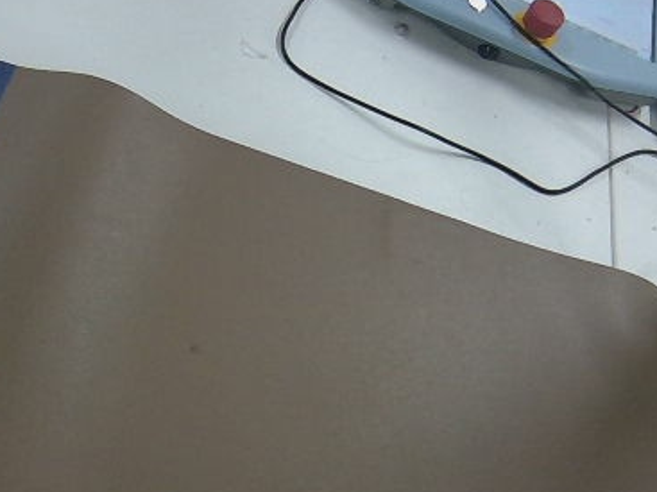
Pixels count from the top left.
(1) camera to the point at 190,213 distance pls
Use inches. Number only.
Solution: 15.1
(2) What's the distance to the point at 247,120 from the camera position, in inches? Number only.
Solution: 22.2
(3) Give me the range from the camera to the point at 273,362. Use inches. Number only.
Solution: 14.2
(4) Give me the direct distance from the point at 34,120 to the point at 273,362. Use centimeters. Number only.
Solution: 15.7
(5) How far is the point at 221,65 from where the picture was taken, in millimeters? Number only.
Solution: 582
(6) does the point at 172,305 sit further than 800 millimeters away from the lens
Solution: No.
